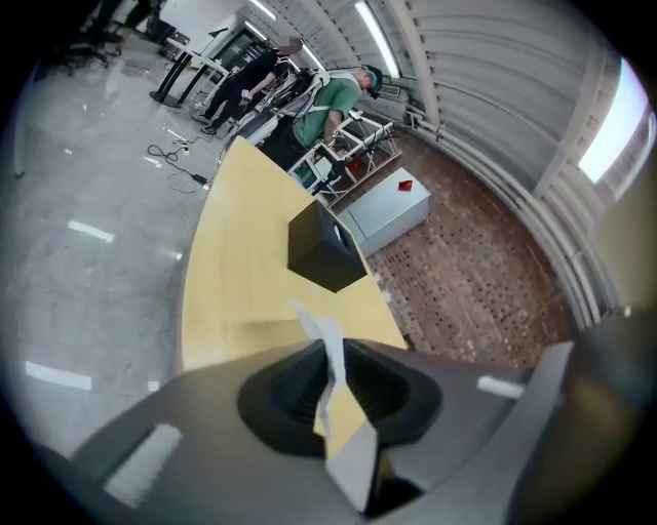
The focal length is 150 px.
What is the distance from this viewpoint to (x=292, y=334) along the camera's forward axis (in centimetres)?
15.4

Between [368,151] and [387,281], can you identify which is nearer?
[368,151]

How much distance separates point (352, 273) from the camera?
0.25 metres

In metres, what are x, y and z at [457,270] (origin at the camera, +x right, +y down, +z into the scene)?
(1.500, 0.091, 1.561)

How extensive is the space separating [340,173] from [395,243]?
46.23 inches

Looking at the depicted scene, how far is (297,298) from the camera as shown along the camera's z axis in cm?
19.4

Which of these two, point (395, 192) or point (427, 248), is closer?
point (395, 192)

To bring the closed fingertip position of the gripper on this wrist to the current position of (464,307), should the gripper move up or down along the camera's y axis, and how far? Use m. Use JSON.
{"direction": "down", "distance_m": 0.462}

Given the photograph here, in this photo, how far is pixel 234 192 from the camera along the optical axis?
0.635ft

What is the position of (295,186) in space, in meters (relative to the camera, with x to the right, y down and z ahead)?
(-0.114, -0.237, 0.442)

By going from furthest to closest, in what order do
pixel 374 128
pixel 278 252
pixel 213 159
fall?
pixel 374 128
pixel 213 159
pixel 278 252

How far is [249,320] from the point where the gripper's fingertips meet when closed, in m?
0.08

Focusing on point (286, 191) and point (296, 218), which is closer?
point (296, 218)

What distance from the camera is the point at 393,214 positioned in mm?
1533

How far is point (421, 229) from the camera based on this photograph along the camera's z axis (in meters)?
1.90

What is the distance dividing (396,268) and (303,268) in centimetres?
198.4

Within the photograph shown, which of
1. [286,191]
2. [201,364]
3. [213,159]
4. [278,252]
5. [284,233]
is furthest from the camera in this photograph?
[213,159]

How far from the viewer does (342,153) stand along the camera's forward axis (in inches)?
84.53

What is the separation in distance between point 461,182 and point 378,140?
52.24 inches

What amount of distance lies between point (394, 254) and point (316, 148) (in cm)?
242.5

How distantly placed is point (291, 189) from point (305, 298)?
32.6 centimetres

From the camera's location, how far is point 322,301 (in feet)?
0.78

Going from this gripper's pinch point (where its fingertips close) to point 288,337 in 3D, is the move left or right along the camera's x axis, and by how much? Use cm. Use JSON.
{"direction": "left", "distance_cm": 5.3}

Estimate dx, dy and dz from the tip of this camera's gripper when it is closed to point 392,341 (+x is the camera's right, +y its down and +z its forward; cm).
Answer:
(17.2, 18.3, 30.4)

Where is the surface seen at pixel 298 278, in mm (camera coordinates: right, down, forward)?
(-48, 23, 217)

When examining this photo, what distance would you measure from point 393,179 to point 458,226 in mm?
1029

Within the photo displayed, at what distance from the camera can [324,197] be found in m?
2.75
